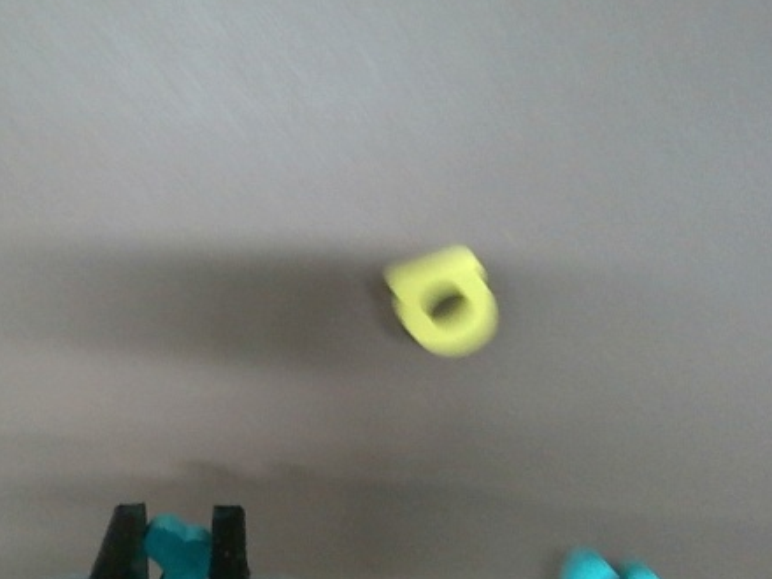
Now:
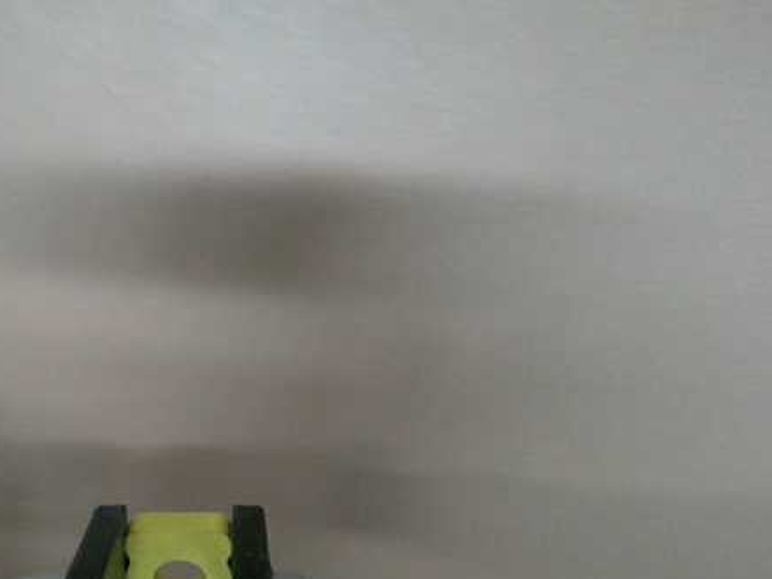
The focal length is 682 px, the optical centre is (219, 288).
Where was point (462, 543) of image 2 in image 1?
[300, 232]
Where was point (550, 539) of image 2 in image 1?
[394, 225]
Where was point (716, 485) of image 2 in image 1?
[565, 152]
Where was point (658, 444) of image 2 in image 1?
[501, 106]
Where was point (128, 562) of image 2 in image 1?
on the gripper
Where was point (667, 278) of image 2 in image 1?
out of view
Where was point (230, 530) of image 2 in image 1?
on the gripper
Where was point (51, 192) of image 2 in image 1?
out of view
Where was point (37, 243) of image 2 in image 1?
out of view
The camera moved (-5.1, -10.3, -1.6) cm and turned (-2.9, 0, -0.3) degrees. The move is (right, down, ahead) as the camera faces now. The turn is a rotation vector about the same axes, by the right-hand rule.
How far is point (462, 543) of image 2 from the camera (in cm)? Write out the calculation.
Same point in image 1: (300, 232)
Lens distortion: small
With the camera's turn undone = (300, 232) rotated by (2.9, 0, 0.3) degrees = (301, 198)
Parallax in y = 198 - 543 = -345 px
Pixels from centre = 198 - 288 = -90 px
Depth = (focal length · move down - pixels from centre · move ahead) / parallax = (682 · (-10.3) - (-90) · (-1.6)) / (-345) = (-7024.6 - 144) / (-345) = -7168.6 / (-345) = 20.8 cm
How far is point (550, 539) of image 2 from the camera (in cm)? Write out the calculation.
Same point in image 1: (394, 225)
Lens distortion: small
With the camera's turn undone = (394, 225) rotated by (2.9, 0, 0.3) degrees = (395, 191)
Parallax in y = 191 - 539 = -348 px
Pixels from centre = 191 - 288 = -97 px
Depth = (focal length · move down - pixels from centre · move ahead) / parallax = (682 · (-10.3) - (-97) · (-1.6)) / (-348) = (-7024.6 - 155.2) / (-348) = -7179.8 / (-348) = 20.6 cm
